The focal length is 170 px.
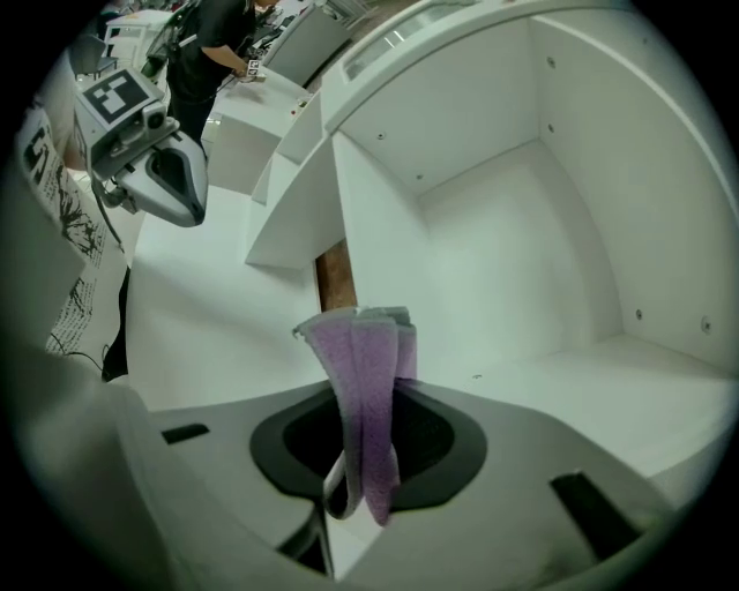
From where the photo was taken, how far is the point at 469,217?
30.5 cm

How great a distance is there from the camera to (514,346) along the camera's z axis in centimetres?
24.9

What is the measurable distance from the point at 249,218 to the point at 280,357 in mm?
518

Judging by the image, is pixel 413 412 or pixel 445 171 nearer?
pixel 413 412

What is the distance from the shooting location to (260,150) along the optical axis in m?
0.818

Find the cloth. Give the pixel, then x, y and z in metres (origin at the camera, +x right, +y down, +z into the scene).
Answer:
(365, 393), at (-0.002, 0.052, 0.082)

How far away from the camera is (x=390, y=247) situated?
0.212 metres

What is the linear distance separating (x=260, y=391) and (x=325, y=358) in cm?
55.7

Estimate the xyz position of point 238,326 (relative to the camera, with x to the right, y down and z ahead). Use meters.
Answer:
(-0.408, 0.104, 0.461)

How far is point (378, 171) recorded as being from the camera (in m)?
0.245

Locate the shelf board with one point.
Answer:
[625, 393]

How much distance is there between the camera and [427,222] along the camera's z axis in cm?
36.3

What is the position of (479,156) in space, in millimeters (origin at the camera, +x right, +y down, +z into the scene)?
(219, -272, 260)

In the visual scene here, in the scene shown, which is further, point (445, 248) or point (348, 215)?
point (445, 248)

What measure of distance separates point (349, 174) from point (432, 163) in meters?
0.206

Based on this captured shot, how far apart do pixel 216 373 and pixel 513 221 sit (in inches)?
31.38

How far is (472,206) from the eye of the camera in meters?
0.299

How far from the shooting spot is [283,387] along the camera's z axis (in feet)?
1.647

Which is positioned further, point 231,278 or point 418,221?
point 231,278
